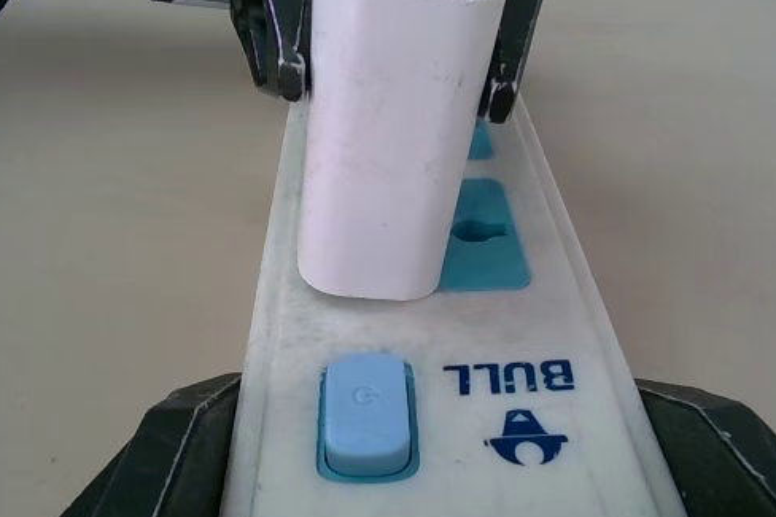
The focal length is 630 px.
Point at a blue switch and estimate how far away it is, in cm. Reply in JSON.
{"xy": [366, 415], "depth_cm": 8.0}
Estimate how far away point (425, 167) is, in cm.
8.4
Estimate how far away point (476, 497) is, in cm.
7.6
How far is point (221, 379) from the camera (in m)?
0.093
